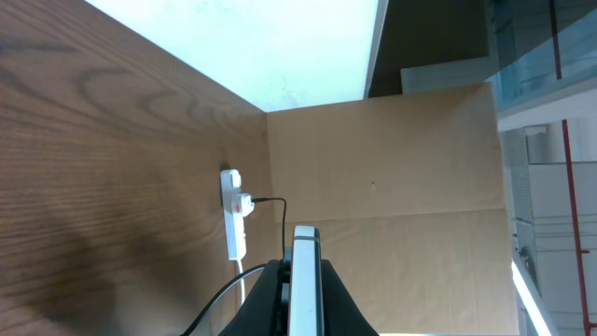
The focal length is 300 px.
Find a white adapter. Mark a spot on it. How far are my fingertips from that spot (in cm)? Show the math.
Where the fingertips would meet: pixel (298, 275), depth ≈ 9.5 cm
White adapter: pixel (237, 202), depth ≈ 67.0 cm
Forward = object depth − fingertip depth = 67.0 − 9.5 = 57.5 cm
Right of the fingertips ≈ -14.0 cm
Down from the fingertips ≈ 4.1 cm
Straight-line distance = √(forward² + right² + down²) = √(57.5² + (-14.0)² + 4.1²) = 59.3 cm
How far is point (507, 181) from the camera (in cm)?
318.4
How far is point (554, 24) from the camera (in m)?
2.535
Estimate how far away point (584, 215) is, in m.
2.483
